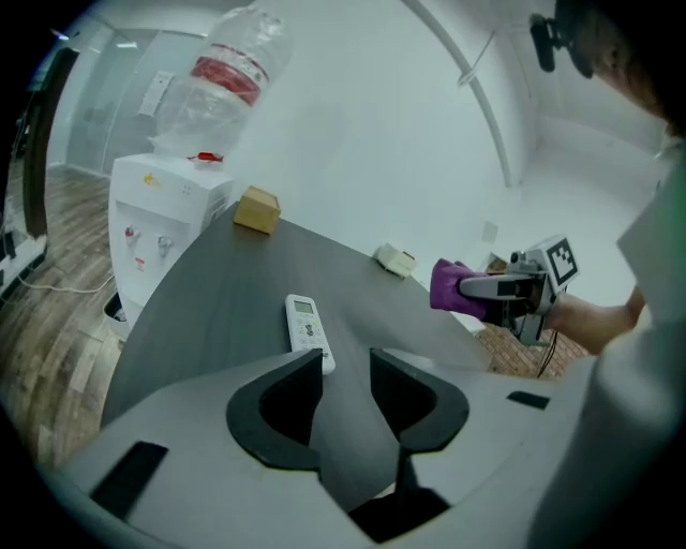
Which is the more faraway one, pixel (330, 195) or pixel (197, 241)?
Pixel (330, 195)
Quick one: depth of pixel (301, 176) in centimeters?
59.9 centimeters
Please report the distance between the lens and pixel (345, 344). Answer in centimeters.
25.5 centimeters
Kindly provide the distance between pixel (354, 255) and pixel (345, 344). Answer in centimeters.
56.5 centimeters
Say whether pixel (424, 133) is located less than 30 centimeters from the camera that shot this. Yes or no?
No
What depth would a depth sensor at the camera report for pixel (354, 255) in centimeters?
78.2 centimeters
